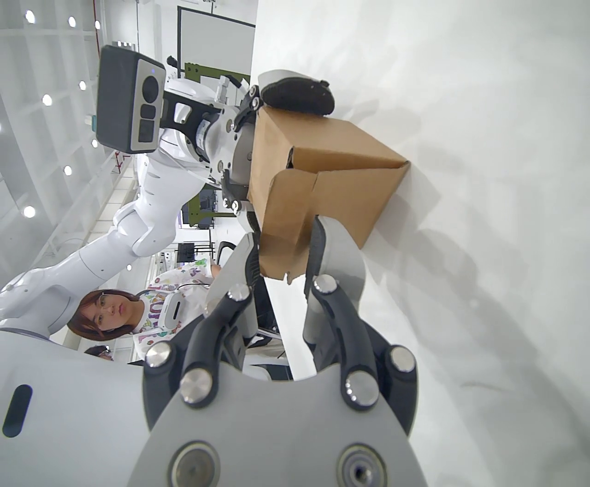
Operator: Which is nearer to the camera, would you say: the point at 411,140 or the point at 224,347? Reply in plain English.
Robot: The point at 224,347 is closer.
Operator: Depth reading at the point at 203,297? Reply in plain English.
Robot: That's 101.5 cm.
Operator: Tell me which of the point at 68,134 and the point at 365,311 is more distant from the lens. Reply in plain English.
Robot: It's the point at 68,134.
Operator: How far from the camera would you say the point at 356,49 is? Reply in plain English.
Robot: Somewhere near 17.6 cm.
